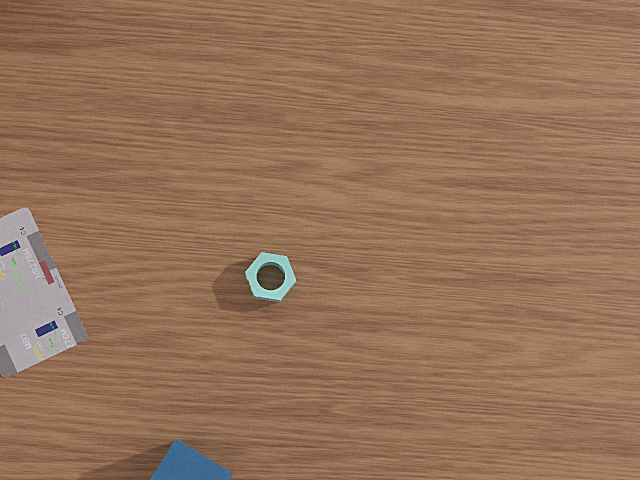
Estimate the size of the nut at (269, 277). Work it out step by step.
Physical size ≈ 3.0 cm
Edge pixels: (254, 297), (286, 257)
Size in the image = √((286 − 254)² + (297 − 257)²) = 51 px
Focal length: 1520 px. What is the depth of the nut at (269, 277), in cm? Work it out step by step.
Depth = focal length × physical size / size in the image = 1520 × 3.0 / 51 = 89.4 cm
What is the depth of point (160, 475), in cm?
83.2
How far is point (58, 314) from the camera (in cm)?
87.6
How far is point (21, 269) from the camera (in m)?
0.879
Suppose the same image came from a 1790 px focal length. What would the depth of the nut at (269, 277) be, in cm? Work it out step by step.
Depth = focal length × physical size / size in the image = 1790 × 3.0 / 51 = 105.3 cm
